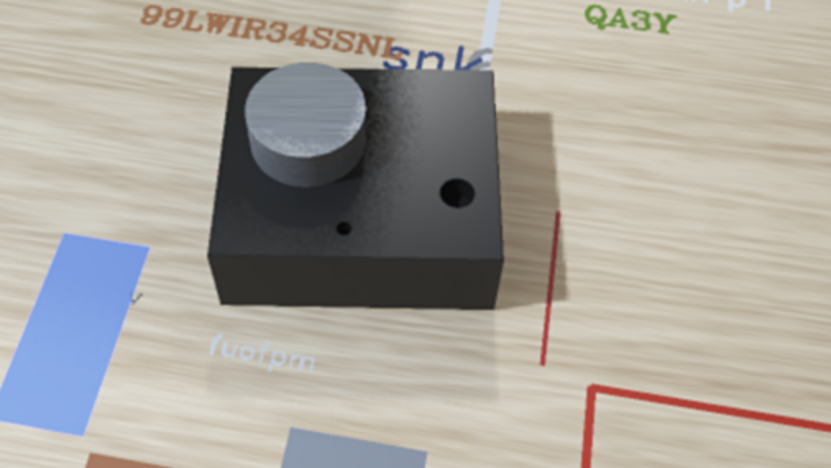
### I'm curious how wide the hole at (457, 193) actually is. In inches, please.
0.4

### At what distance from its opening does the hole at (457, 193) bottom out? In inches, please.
0.3

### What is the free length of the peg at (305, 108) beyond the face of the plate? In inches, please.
0.5

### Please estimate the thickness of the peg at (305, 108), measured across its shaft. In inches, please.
1.2

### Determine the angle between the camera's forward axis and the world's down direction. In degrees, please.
31

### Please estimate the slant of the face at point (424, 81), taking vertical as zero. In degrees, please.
90

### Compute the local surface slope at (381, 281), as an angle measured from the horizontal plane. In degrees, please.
90

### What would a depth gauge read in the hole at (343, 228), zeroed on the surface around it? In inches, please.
0.2

